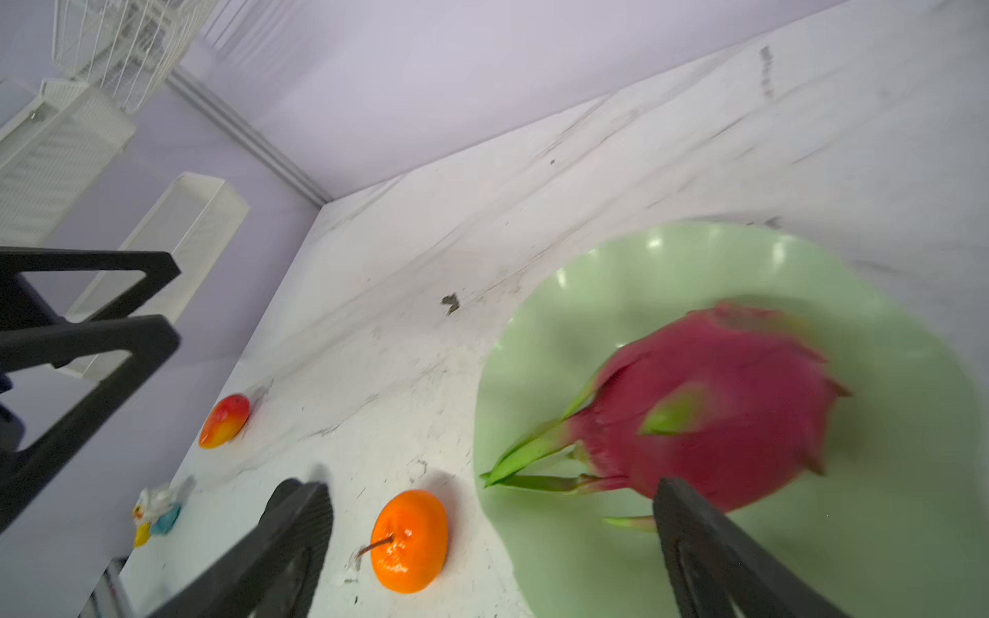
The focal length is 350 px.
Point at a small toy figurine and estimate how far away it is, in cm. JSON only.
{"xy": [155, 513], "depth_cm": 49.8}
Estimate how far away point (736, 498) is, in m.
0.151
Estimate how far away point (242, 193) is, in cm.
73.4
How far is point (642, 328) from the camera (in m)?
0.259
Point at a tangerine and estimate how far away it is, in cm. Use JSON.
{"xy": [409, 541], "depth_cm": 25.0}
